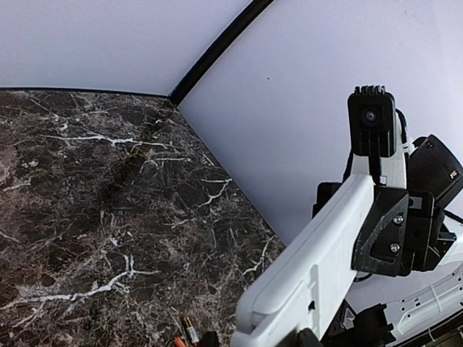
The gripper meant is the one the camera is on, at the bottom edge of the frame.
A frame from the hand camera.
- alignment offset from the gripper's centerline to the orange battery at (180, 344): 9.3 centimeters to the left, 21.0 centimeters down
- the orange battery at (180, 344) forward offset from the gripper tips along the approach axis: 14.0 centimeters
